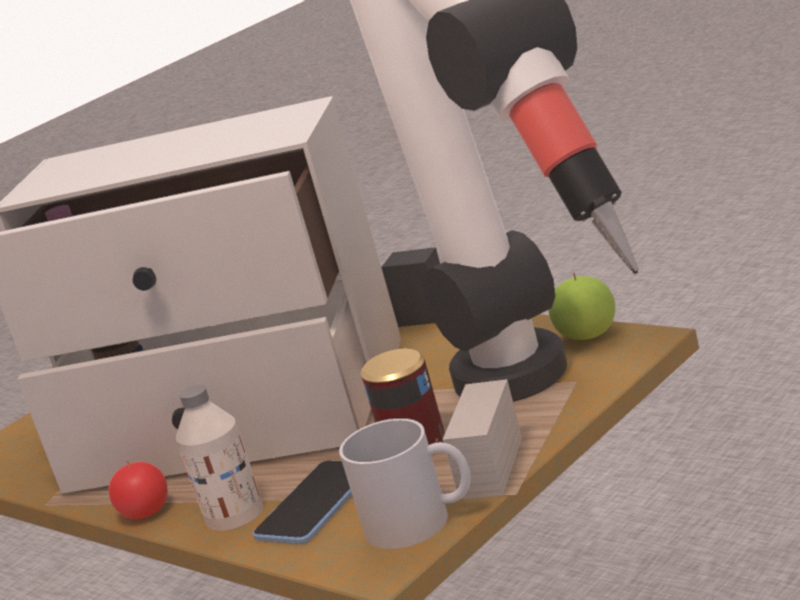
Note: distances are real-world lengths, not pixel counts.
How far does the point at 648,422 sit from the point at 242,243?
4.573 ft

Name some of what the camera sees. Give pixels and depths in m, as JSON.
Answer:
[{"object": "bottle", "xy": [216, 462], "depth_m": 1.674}, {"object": "phone", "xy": [307, 506], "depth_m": 1.690}]

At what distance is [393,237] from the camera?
4268mm

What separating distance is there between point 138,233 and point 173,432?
0.245m

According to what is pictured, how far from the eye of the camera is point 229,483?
5.533 feet

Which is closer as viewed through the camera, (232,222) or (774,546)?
(232,222)

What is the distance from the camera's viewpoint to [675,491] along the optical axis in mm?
2689

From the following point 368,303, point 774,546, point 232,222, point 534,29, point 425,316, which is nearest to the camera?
point 534,29

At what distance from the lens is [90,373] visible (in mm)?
1808

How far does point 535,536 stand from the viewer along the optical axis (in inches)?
105.19

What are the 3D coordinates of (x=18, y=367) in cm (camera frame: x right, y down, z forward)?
(-101.1, 17.9, 408.7)

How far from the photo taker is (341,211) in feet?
6.157

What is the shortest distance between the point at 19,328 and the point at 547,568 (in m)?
1.101

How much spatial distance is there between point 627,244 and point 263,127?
556 mm

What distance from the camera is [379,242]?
167.73 inches

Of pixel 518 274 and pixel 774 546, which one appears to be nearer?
pixel 518 274

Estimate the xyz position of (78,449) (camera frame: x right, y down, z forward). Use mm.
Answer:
(-386, 180, 1853)

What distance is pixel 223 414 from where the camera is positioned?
66.43 inches
